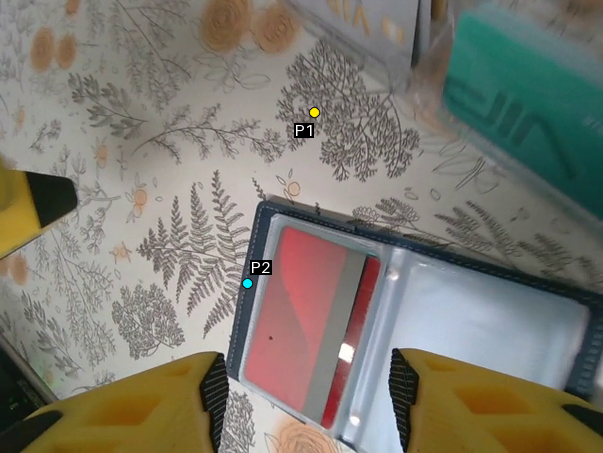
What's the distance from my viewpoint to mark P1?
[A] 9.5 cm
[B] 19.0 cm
[B]
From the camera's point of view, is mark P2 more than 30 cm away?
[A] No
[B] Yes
[A]
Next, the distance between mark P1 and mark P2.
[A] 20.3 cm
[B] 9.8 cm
[B]
